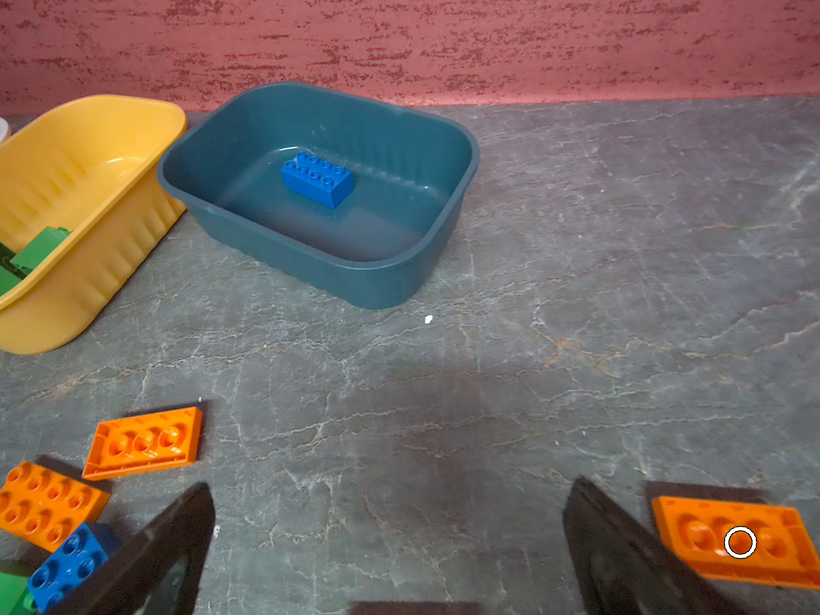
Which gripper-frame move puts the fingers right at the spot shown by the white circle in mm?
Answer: right: 177 mm; down: 92 mm; forward: 44 mm
